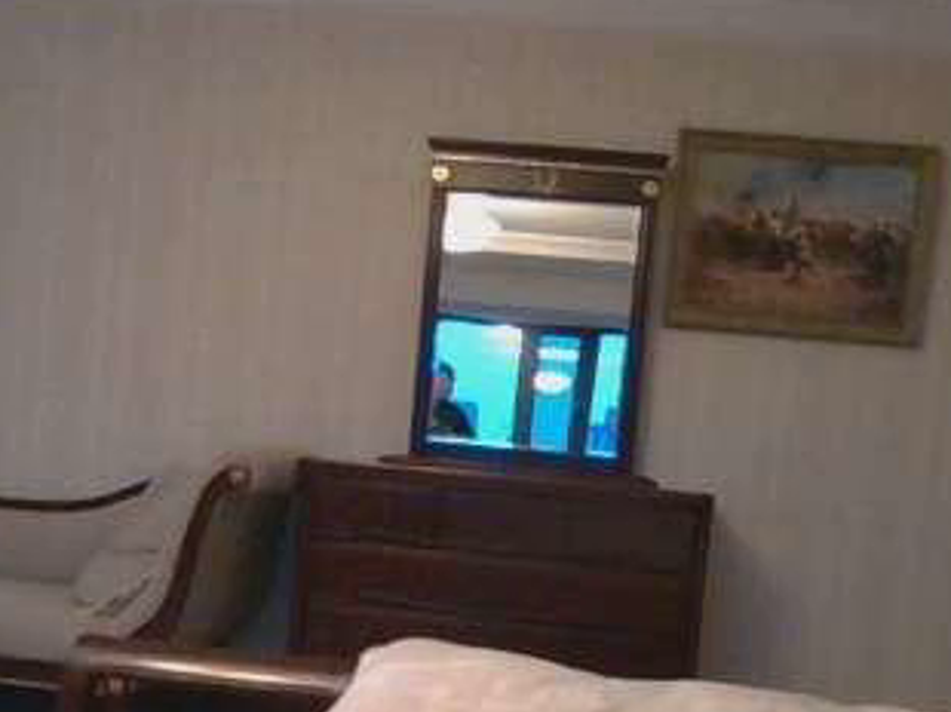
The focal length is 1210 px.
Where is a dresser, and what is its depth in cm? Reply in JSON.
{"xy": [578, 572], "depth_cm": 323.5}
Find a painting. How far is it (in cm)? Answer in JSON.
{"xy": [805, 234], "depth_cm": 360.9}
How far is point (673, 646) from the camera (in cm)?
324.1
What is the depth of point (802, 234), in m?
3.610
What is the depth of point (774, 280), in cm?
362.2
